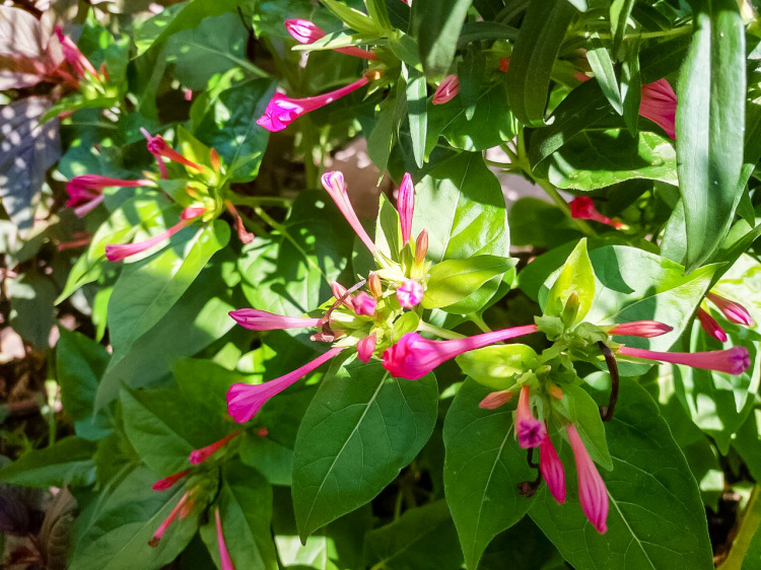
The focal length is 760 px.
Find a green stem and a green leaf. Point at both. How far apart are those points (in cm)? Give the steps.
Green stem: pixel (438, 331), depth ≈ 23.2 cm
Green leaf: pixel (358, 439), depth ≈ 23.8 cm
Difference in the image plane ≈ 4.2 cm
Depth difference = 23.8 - 23.2 = 0.6 cm
Straight-line distance = √(difference in the image plane² + depth difference²) = √(4.2² + 0.6²) = 4.2 cm
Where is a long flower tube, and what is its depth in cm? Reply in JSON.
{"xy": [439, 351], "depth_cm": 20.3}
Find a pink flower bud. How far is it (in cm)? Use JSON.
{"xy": [589, 483], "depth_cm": 19.9}
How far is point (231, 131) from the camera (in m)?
0.317
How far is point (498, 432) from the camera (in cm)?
23.0
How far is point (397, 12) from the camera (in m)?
0.240
